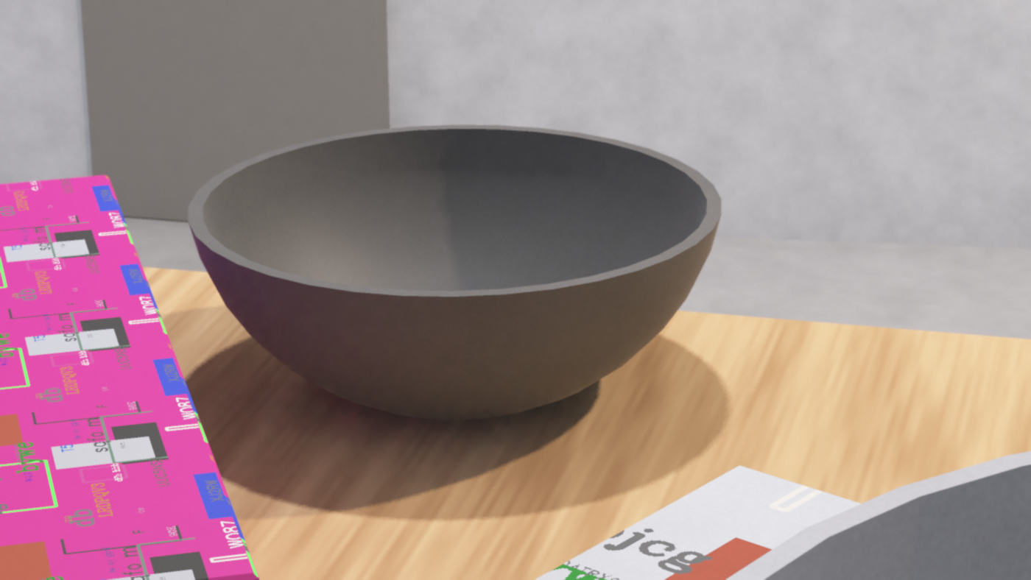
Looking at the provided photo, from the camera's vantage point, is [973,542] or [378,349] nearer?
[973,542]

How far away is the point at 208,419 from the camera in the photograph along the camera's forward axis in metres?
0.543

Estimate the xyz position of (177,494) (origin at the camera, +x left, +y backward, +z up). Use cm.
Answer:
(5.4, -42.5, -3.3)

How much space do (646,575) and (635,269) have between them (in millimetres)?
121

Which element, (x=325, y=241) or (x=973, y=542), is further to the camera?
(x=325, y=241)

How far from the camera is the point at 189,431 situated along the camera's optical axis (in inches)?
17.66

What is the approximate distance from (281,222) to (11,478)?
159 millimetres

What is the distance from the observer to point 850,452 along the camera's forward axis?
1.720 ft

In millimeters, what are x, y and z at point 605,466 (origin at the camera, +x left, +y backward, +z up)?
(-18, -519, -34)

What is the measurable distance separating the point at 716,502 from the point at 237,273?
0.133 metres

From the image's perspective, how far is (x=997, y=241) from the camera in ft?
9.596

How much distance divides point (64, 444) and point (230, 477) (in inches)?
2.97

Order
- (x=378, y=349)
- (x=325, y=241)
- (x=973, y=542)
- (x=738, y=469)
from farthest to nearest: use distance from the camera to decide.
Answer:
(x=325, y=241)
(x=378, y=349)
(x=738, y=469)
(x=973, y=542)

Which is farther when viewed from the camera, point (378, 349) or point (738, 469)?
point (378, 349)

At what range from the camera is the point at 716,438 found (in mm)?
531

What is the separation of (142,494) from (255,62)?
2.537m

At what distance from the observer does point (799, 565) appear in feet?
0.881

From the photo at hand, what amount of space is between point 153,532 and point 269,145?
257.1 centimetres

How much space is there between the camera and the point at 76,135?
9.942ft

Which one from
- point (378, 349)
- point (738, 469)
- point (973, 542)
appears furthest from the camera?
point (378, 349)

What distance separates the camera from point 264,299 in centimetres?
51.6

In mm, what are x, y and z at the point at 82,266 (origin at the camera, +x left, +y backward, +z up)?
(85, -525, 5)

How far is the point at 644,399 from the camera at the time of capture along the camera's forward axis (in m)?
0.550
